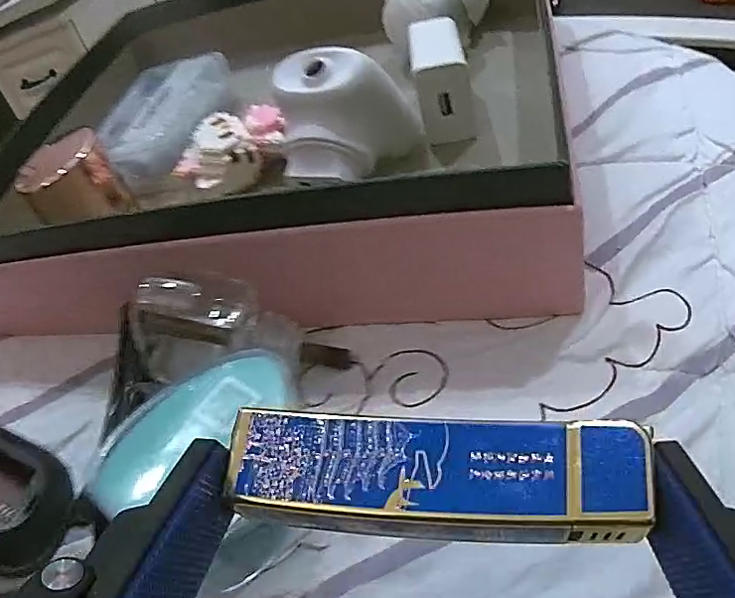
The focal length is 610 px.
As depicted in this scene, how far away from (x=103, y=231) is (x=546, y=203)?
0.480 ft

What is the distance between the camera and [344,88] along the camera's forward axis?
21.9 cm

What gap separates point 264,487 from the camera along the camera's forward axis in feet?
0.348

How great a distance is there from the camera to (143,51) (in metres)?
0.386

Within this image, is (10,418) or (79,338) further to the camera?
(79,338)

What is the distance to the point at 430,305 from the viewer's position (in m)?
0.197

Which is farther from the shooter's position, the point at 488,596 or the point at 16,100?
the point at 16,100

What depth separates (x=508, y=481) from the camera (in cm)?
9.9

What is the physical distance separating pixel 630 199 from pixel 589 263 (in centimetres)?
3.6

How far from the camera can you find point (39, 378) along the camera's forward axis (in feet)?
0.780

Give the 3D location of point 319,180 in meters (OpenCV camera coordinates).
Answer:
(-0.019, -0.045, 0.232)

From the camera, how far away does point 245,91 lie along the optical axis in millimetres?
348

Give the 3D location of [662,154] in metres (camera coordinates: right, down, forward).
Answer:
(0.118, -0.059, 0.222)

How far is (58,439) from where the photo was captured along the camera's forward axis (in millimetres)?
213

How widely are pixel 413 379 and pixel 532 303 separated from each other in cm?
4.5

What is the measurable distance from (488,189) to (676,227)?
0.086m

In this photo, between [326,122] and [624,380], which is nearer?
[624,380]

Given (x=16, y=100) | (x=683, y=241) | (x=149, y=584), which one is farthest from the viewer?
(x=16, y=100)

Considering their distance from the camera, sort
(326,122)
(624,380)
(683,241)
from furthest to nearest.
1. (326,122)
2. (683,241)
3. (624,380)

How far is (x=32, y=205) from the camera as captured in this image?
247 mm

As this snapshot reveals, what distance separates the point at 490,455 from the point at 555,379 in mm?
80

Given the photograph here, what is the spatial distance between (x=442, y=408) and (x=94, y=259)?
0.133 m

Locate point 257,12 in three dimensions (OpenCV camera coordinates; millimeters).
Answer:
(-74, -182, 359)
